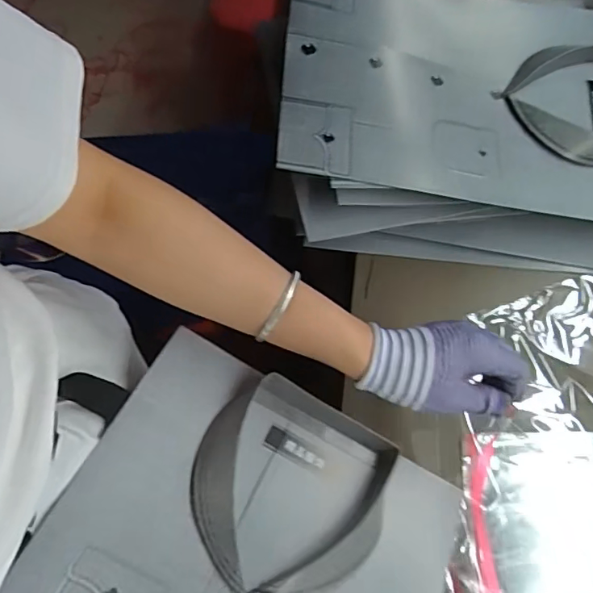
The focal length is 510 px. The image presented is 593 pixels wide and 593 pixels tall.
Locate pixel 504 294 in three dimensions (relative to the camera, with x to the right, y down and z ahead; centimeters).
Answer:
(23.9, -0.2, 57.0)

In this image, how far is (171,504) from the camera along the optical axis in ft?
1.176

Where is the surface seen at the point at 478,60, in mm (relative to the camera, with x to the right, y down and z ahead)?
(198, -257, 540)

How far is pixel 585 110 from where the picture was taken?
1.840 feet

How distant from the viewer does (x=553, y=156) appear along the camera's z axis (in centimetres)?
51.8

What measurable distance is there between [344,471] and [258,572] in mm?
98

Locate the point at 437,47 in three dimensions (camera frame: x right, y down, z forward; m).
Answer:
(0.153, -0.270, 0.539)

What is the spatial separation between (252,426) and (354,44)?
0.381 m

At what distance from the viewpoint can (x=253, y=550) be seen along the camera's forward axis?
1.202 ft

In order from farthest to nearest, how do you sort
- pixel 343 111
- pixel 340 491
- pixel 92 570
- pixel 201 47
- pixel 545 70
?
pixel 201 47
pixel 545 70
pixel 343 111
pixel 340 491
pixel 92 570

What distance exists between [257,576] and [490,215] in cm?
40.9

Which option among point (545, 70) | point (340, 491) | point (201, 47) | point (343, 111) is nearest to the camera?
point (340, 491)

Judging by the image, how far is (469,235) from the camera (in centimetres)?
55.2

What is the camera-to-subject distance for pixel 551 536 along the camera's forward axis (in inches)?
19.16

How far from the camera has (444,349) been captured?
0.360m

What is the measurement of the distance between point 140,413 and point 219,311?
3.64 inches

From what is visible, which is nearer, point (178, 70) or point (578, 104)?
point (578, 104)

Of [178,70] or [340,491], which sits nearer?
[340,491]

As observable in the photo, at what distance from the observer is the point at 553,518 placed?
49.2 centimetres

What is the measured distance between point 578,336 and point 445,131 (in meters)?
0.265

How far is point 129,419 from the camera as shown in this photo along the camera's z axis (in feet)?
1.220

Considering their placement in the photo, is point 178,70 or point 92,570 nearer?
point 92,570

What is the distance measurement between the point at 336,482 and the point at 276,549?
2.64 inches
